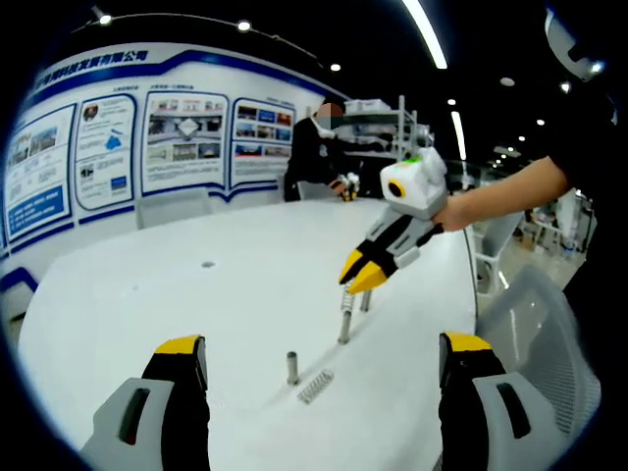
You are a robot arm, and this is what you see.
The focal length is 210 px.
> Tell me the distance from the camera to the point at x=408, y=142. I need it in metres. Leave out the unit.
2.3
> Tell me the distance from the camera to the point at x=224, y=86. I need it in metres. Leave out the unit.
1.7
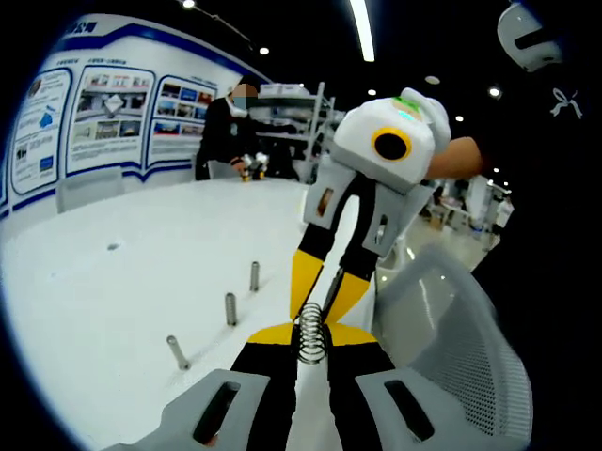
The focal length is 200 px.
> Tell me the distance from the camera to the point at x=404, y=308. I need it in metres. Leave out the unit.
0.3
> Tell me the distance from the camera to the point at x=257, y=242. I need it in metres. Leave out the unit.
0.5
